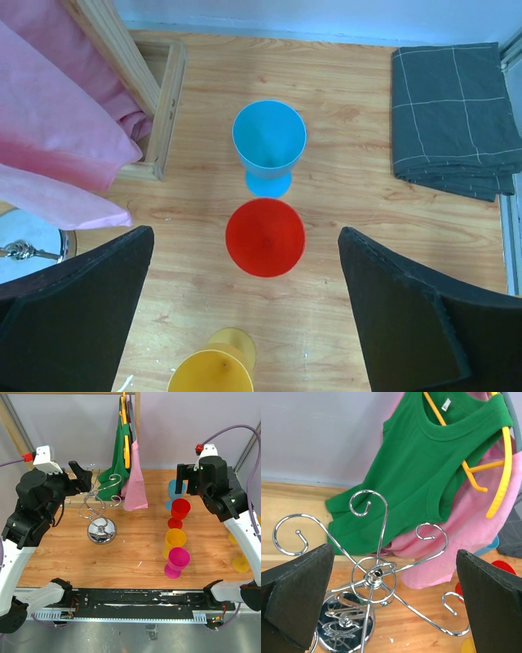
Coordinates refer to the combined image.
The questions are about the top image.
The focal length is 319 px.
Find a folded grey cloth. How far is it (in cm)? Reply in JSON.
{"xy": [452, 114], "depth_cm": 51.2}
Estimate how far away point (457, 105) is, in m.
0.515
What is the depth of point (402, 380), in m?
0.087
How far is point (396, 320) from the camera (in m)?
0.092
